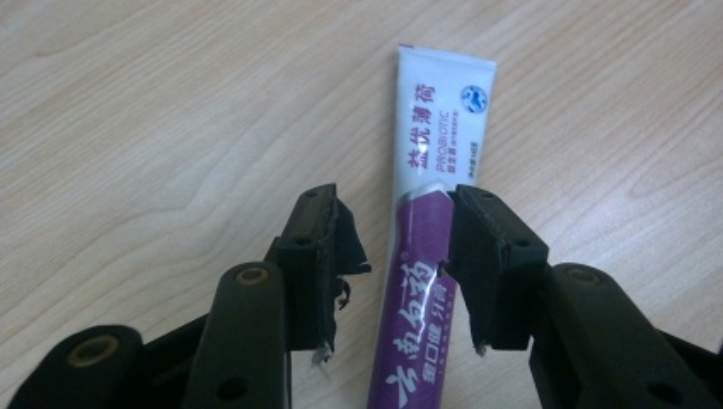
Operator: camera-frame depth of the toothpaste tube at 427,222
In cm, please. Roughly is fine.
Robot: 15
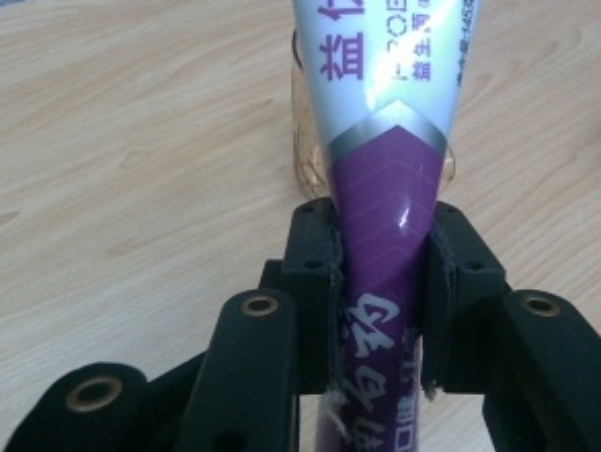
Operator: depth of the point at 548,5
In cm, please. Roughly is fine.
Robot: 40
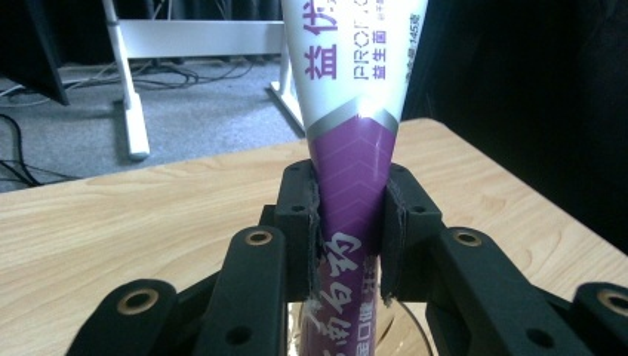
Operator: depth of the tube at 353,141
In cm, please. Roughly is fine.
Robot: 8
